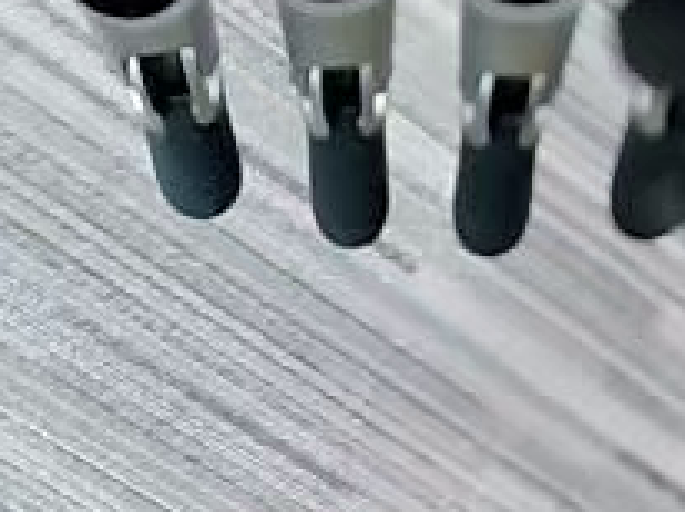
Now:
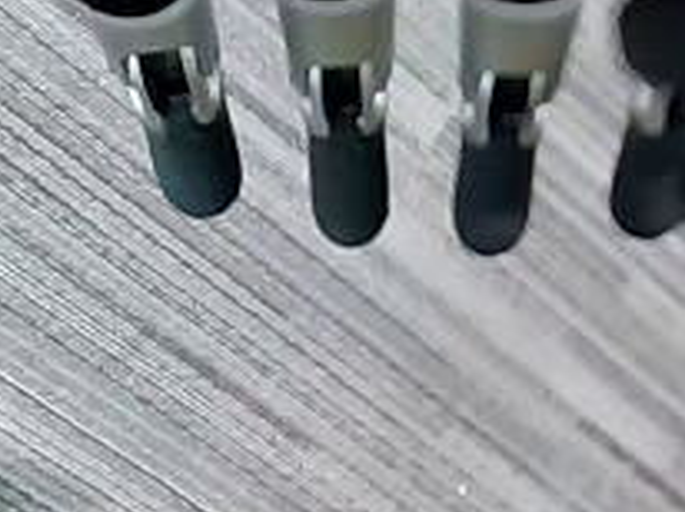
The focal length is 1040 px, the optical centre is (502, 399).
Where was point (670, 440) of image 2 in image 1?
out of view
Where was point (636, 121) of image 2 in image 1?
on the gripper
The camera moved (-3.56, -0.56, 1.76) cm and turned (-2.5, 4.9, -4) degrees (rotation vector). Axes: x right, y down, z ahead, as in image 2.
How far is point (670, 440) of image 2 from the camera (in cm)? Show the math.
In image 1: out of view, so can't triangulate
Estimated depth ~ 75.8 cm
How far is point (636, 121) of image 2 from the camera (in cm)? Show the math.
In image 1: it moves with the camera, so can't triangulate
Estimated depth ~ 13.9 cm
